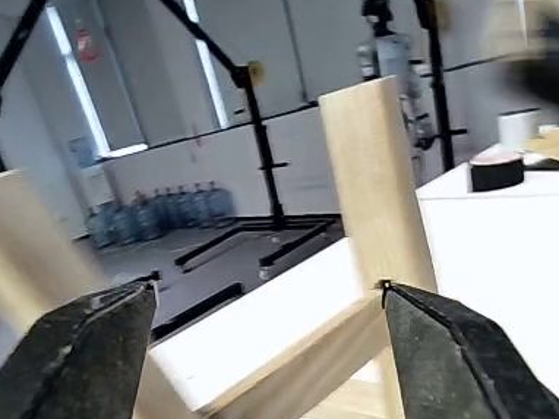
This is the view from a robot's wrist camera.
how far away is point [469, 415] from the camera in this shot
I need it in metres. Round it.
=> 0.06 m.
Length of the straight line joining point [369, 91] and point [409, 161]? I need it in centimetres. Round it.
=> 4 cm.
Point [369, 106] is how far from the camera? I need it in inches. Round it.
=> 8 in.
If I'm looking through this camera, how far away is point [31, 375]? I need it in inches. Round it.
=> 2 in.
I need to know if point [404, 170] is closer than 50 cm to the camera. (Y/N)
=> Y.
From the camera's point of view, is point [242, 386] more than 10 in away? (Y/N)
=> N.
